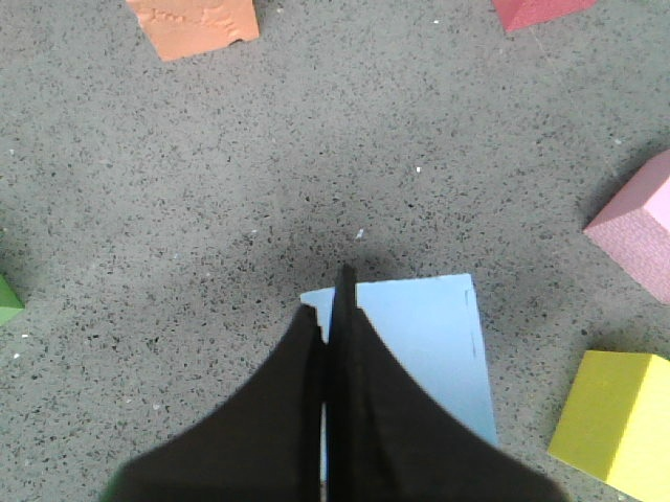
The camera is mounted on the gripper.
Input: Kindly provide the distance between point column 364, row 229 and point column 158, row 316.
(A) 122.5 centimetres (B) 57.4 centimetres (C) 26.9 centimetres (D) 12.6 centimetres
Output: D
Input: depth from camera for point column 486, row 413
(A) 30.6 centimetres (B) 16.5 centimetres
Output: B
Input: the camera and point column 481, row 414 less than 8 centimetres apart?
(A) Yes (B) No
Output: B
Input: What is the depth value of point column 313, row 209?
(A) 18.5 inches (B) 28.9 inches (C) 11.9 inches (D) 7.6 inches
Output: C
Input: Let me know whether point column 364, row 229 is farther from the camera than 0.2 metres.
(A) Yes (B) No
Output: A
